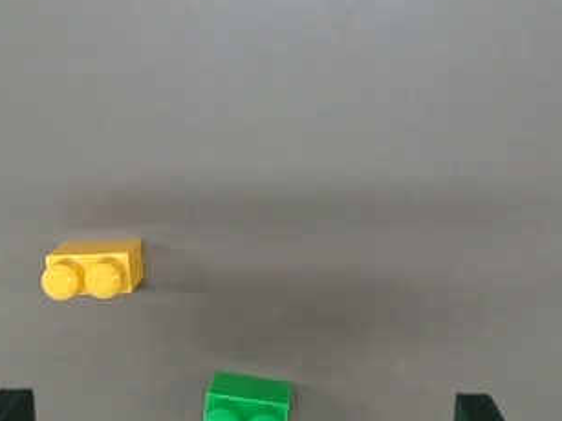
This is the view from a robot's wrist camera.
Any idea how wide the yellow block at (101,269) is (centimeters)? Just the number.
4.0
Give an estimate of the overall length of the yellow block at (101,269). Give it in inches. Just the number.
2.7
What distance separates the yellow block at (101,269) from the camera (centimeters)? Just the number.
50.3
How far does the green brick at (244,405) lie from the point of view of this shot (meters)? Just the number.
0.528
